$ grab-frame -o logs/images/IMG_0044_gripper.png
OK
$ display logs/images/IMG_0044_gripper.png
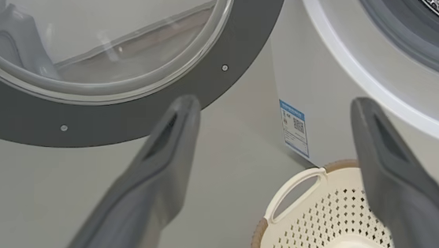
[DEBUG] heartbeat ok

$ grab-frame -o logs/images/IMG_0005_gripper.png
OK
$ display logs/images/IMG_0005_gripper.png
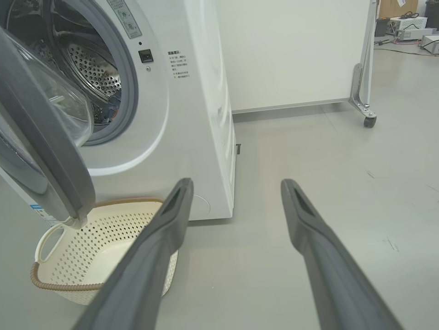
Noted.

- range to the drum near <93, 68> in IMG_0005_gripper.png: 735 millimeters
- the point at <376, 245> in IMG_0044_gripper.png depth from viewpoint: 568 millimeters
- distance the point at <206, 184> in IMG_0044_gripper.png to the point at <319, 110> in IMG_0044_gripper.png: 263 millimeters
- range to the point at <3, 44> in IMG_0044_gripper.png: 359 millimeters
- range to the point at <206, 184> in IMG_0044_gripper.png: 727 millimeters
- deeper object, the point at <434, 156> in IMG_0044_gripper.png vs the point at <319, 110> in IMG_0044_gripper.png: The point at <319, 110> in IMG_0044_gripper.png
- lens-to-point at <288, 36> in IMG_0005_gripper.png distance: 868 millimeters
